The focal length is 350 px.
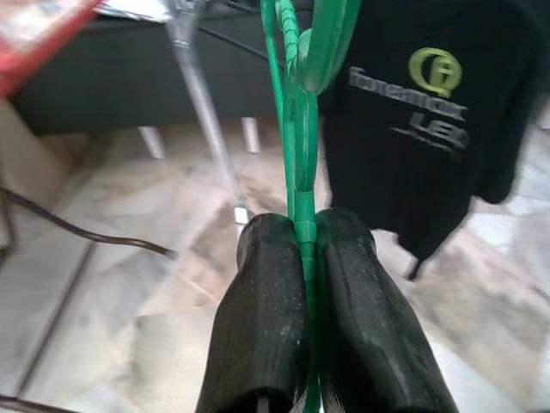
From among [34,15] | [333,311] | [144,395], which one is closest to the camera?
[333,311]

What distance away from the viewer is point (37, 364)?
2.818ft

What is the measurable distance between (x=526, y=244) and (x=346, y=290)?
1147 millimetres

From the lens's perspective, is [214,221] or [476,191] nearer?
[476,191]

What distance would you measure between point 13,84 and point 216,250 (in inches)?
26.93

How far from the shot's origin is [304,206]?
9.2 cm

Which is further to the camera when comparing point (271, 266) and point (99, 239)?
point (99, 239)

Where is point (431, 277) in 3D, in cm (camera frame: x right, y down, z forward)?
(41.2, 19.2, 93.8)

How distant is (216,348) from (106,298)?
1.054 m

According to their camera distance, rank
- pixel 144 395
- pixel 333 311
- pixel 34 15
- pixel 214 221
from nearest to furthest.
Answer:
pixel 333 311
pixel 34 15
pixel 144 395
pixel 214 221

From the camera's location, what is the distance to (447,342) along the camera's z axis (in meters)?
0.832

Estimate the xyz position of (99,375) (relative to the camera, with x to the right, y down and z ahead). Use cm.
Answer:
(-43.6, 41.1, 84.1)

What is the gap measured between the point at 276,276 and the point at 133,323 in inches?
38.71

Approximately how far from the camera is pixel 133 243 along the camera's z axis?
98.5cm

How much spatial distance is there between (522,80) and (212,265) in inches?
32.79

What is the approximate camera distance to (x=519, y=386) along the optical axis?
0.774 metres

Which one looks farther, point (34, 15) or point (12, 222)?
point (12, 222)

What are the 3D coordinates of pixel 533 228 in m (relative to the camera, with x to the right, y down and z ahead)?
(0.740, 0.065, 1.012)

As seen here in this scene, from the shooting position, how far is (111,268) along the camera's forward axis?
1.043 m

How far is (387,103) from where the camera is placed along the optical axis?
0.594m

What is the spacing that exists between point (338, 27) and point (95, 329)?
1.049 m

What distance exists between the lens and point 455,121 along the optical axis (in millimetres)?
534

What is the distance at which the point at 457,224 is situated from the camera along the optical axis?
2.129 ft
